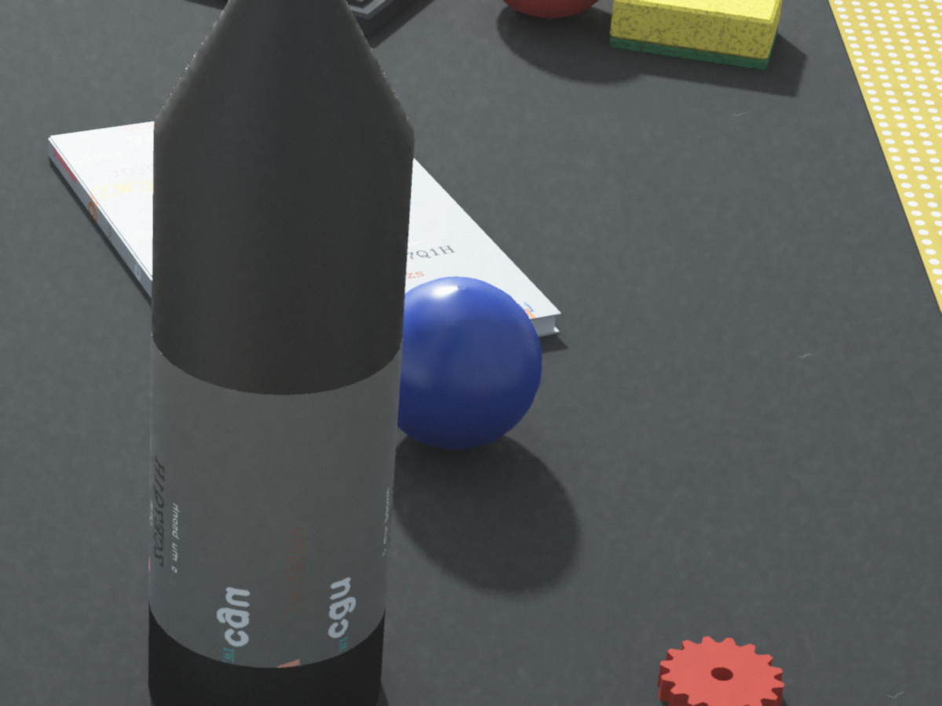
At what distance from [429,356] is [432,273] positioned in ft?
0.53

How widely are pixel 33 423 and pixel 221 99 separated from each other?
0.34 metres

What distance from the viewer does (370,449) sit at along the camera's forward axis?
97.0cm

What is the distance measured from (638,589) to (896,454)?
0.16 m

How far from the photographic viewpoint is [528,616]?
110.2cm

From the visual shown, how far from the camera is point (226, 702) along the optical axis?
39.65 inches

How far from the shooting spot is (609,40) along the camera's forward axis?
1.58 m

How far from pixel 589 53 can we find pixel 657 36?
3.9cm

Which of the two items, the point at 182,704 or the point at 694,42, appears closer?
the point at 182,704

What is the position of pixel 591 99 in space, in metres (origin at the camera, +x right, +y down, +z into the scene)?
(0.066, -0.138, 1.516)

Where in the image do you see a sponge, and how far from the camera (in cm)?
(699, 30), 155.8 cm

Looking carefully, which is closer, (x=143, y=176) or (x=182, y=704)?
(x=182, y=704)

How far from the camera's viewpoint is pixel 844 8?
3.78 metres

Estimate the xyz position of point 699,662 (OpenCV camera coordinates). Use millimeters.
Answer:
(88, 119, 1067)

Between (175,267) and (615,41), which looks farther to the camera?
(615,41)

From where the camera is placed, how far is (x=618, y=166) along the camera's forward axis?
1448mm

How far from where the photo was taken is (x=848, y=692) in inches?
42.26

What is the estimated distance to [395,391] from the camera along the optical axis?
0.98 metres
